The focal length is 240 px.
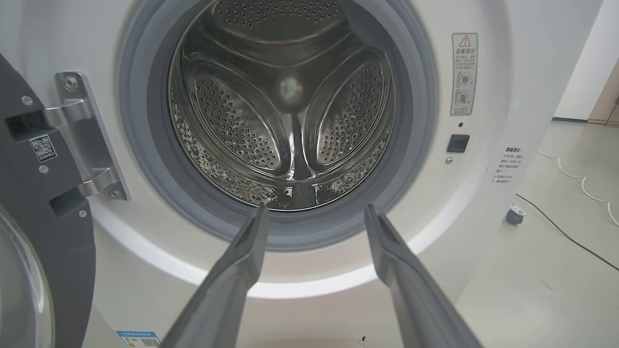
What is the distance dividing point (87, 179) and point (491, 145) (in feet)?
1.391

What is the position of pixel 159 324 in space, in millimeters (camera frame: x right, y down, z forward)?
(-240, 240, 370)

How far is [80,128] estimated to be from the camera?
23.2cm

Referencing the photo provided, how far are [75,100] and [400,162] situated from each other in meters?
0.327

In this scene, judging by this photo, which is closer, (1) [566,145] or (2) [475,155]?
(2) [475,155]

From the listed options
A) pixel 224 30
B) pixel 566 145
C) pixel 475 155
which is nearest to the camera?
pixel 475 155

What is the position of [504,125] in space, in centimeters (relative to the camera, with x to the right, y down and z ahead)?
(20.2, -5.1, 24.5)

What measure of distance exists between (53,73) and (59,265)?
6.68 inches

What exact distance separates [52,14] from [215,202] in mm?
214

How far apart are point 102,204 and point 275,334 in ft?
1.126

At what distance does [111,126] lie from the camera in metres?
0.236

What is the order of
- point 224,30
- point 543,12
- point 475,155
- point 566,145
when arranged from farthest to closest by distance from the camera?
point 566,145 → point 224,30 → point 475,155 → point 543,12

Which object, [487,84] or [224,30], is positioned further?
[224,30]

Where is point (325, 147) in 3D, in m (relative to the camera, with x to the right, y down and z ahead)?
(0.043, -0.066, 0.624)

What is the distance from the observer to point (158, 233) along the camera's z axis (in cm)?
29.8

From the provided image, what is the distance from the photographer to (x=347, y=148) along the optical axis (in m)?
0.628

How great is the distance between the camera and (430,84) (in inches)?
9.27

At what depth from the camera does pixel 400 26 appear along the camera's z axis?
0.714 feet

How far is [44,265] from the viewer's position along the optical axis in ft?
0.631

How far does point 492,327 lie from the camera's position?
0.590 meters

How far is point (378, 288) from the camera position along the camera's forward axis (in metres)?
0.356

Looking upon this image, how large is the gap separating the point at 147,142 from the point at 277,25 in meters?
0.359

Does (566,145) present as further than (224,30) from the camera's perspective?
Yes
